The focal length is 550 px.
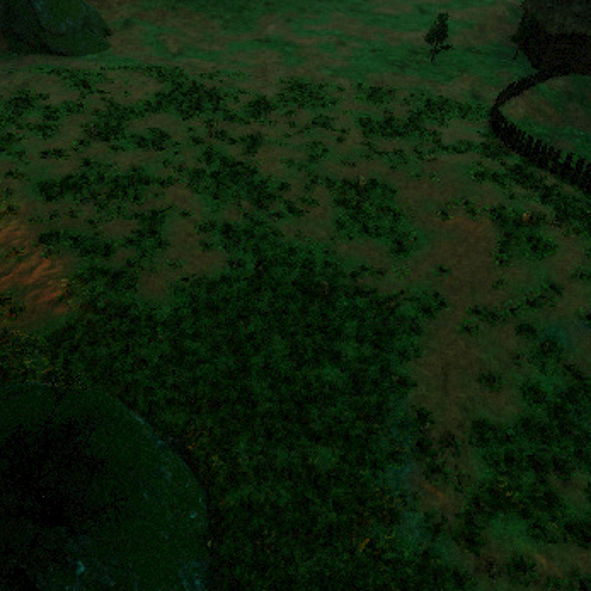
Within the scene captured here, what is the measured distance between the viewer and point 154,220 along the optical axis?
23.4 metres

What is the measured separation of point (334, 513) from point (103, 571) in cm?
604

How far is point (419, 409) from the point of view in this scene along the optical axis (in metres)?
18.5

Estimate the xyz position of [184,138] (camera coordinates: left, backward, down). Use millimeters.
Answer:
(6151, -28811, -8724)

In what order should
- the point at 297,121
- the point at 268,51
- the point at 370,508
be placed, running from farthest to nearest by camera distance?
1. the point at 268,51
2. the point at 297,121
3. the point at 370,508

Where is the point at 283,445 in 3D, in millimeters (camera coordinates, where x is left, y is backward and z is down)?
(427, -16933, 4295)

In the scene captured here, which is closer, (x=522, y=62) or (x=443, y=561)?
(x=443, y=561)

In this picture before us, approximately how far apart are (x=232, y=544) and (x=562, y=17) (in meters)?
41.3

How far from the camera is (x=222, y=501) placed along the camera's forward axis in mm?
15486

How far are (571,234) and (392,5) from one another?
117ft

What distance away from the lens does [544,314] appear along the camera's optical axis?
21.1m

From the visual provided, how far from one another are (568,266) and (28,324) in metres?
20.4

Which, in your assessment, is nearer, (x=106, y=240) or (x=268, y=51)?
(x=106, y=240)

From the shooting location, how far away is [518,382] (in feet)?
63.3

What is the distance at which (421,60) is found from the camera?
40788 mm

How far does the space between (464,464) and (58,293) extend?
14.7 meters

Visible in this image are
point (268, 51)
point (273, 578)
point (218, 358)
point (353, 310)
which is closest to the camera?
point (273, 578)

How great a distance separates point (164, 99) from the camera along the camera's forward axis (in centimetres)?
3186

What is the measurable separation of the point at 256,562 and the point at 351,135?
77.5 ft

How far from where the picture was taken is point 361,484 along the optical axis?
16436 mm

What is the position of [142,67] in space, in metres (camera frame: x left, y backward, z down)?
(10.59, -35.07, -15.78)

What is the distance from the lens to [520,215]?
80.0 feet
